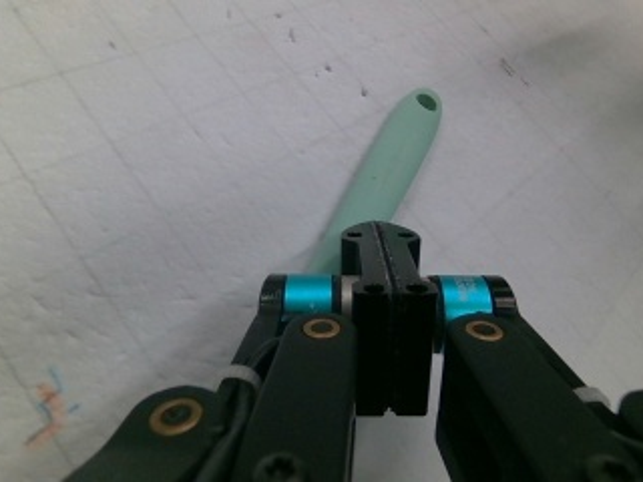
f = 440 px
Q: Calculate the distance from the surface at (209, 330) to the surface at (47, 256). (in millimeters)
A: roughly 37mm
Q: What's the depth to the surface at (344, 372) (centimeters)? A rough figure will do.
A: roughly 6cm
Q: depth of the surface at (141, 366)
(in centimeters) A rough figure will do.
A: roughly 9cm
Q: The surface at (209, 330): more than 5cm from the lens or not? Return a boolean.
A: true
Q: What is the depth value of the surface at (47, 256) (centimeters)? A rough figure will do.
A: roughly 9cm
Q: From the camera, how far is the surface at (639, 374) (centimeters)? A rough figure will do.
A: roughly 13cm
